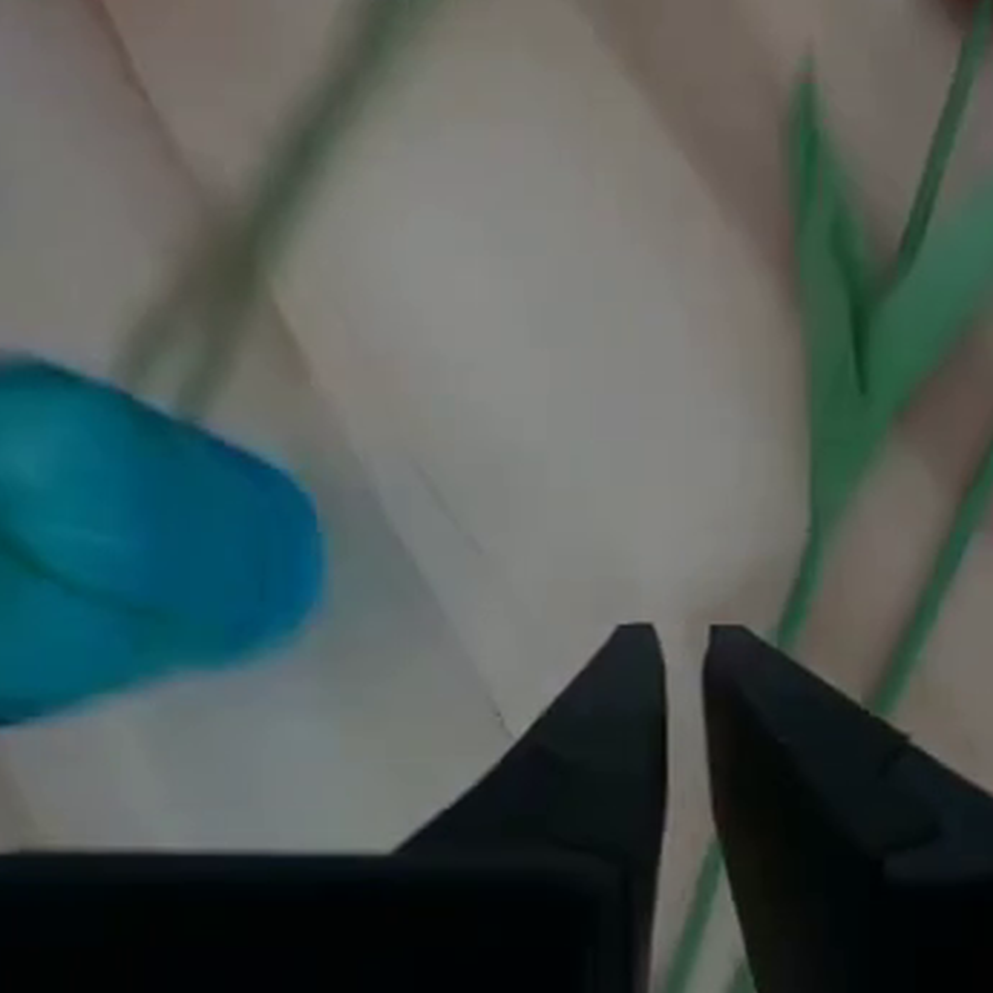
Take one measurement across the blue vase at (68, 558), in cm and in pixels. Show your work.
Physical size ≈ 6.6 cm
Opposite edges: (12, 359), (106, 692)
Size in pixels = √((106 − 12)² + (692 − 359)²) = 346 px
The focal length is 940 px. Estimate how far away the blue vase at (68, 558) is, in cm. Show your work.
Depth = focal length × physical size / size in pixels = 940 × 6.6 / 346 = 17.9 cm
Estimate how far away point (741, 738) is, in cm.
8.8
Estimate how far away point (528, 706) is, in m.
0.23
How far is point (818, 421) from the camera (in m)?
0.21
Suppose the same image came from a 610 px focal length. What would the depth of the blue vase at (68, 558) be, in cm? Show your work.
Depth = focal length × physical size / size in pixels = 610 × 6.6 / 346 = 11.6 cm
